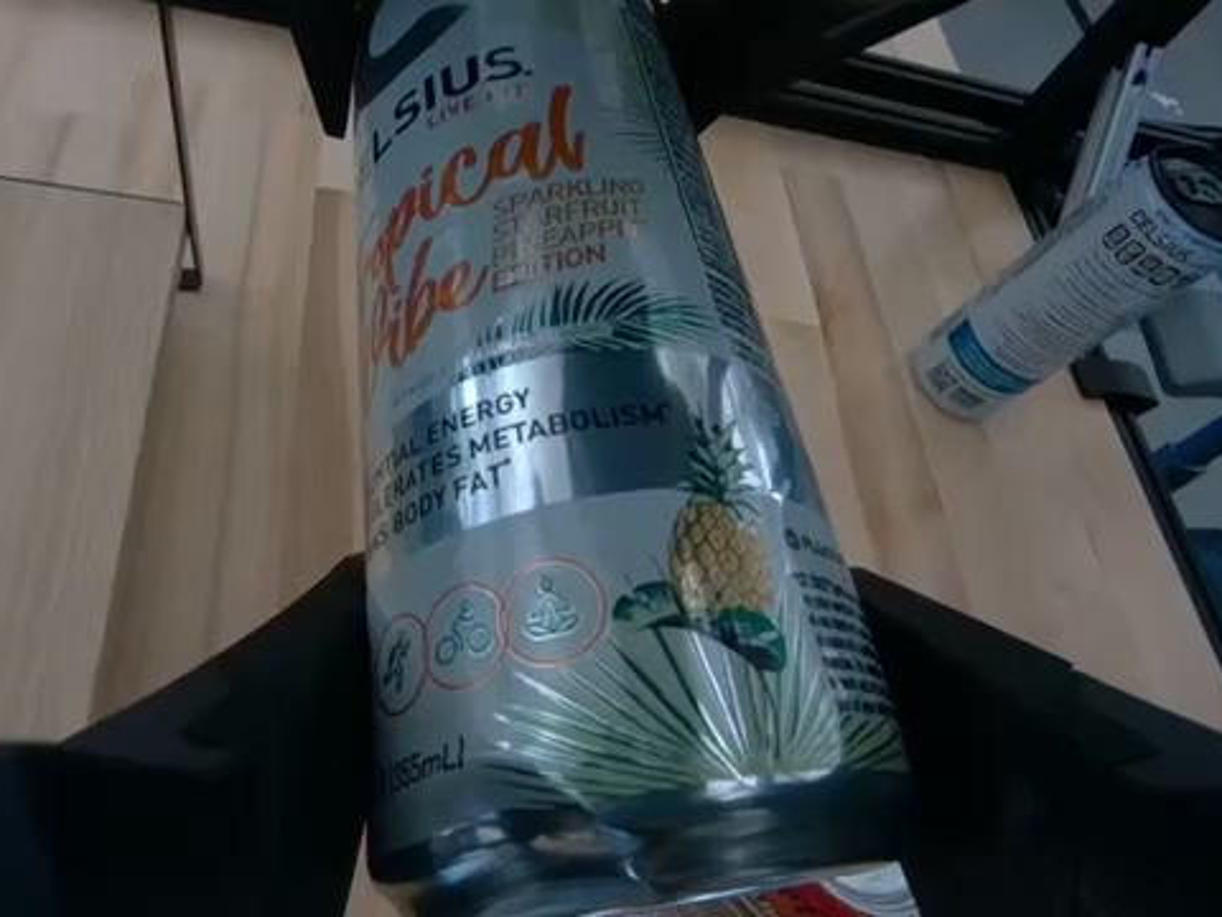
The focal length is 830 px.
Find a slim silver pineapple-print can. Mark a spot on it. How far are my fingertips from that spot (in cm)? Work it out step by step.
Where the fingertips would meet: pixel (636, 610), depth ≈ 11.0 cm
Slim silver pineapple-print can: pixel (642, 755), depth ≈ 6.9 cm
Forward = object depth - fingertip depth = 6.9 - 11.0 = -4.1 cm
Right of the fingertips ≈ -0.3 cm
Down from the fingertips ≈ 0.5 cm
Total distance = √(forward² + right² + down²) = √((-4.1)² + (-0.3)² + 0.5²) = 4.1 cm
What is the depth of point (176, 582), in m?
0.30
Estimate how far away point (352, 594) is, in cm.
9.2
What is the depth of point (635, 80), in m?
0.11
